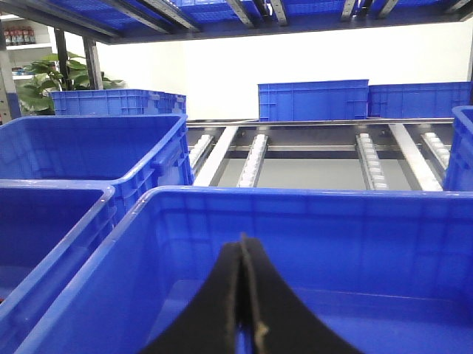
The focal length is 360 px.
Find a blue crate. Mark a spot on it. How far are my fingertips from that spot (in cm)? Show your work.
Where the fingertips would meet: at (243, 268), depth ≈ 11.7 cm
Blue crate: at (326, 99), depth ≈ 145.3 cm
Ahead = object depth − fingertip depth = 145.3 − 11.7 = 133.6 cm
Right of the fingertips ≈ 36.4 cm
Down from the fingertips ≈ -30.6 cm
Straight-line distance = √(ahead² + right² + down²) = √(133.6² + 36.4² + (-30.6)²) = 141.8 cm
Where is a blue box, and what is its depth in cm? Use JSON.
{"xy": [406, 99], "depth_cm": 170.8}
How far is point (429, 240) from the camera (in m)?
0.451
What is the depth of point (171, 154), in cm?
68.2
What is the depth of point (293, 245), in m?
0.491
